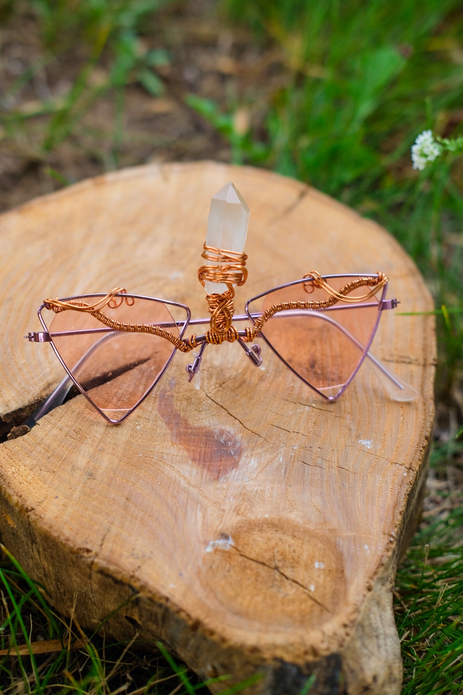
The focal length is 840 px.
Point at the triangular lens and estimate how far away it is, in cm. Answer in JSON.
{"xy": [114, 352], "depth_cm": 34.0}
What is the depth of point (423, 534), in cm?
38.5
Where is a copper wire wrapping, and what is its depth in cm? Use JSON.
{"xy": [224, 302], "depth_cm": 31.8}
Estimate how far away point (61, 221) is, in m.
0.395
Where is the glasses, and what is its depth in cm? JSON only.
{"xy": [158, 330], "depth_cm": 32.4}
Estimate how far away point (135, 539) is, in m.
0.287
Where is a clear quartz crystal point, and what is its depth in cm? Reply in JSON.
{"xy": [226, 227], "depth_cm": 30.7}
